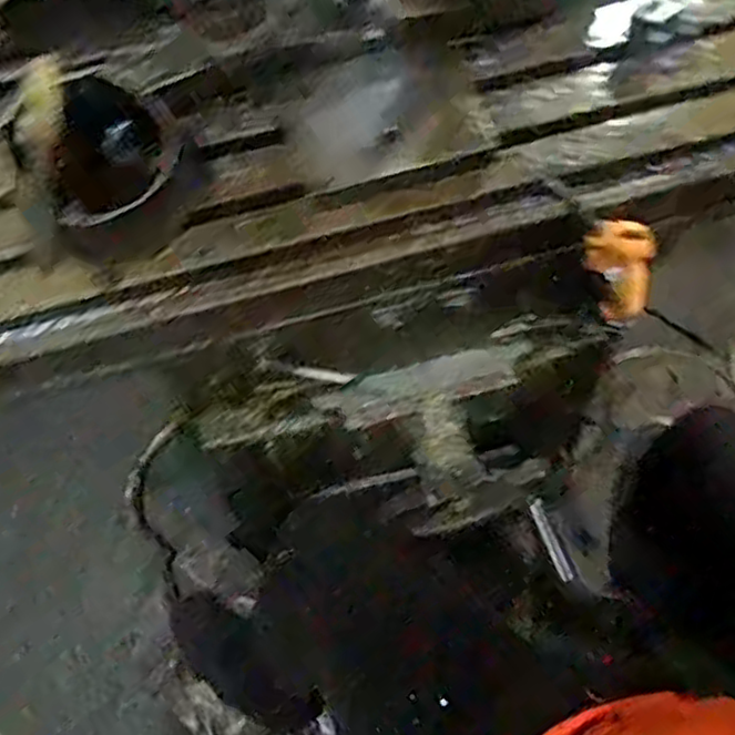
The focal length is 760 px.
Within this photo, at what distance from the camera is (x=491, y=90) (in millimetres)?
555

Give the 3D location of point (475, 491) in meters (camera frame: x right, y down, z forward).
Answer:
(0.093, 0.108, 0.649)

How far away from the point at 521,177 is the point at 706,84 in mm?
153

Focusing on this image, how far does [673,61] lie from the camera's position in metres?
0.557

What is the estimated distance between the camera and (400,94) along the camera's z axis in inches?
21.34

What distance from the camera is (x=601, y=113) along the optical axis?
0.558 metres

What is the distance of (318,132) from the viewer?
1.775 feet

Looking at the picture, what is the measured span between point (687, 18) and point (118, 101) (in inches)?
15.64

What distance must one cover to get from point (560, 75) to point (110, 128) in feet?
1.024

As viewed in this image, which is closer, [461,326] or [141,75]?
[141,75]

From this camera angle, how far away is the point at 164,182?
522 mm

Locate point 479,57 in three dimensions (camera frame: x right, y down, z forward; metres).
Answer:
(0.079, -0.217, 0.555)

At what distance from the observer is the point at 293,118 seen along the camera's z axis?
53.6 centimetres

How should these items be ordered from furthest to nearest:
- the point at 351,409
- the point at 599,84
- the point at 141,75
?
the point at 351,409
the point at 599,84
the point at 141,75

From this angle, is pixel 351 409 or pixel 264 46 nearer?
pixel 264 46

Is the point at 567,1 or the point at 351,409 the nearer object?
the point at 567,1

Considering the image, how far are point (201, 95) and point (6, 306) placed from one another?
0.190 metres

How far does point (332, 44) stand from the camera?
0.531 m

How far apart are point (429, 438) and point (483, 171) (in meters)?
0.228

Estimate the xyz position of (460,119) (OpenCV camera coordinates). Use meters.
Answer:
(0.065, -0.172, 0.548)

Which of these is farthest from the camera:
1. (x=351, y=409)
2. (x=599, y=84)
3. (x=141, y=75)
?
(x=351, y=409)

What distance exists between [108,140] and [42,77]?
5.2 centimetres

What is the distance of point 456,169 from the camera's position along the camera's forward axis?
21.19 inches
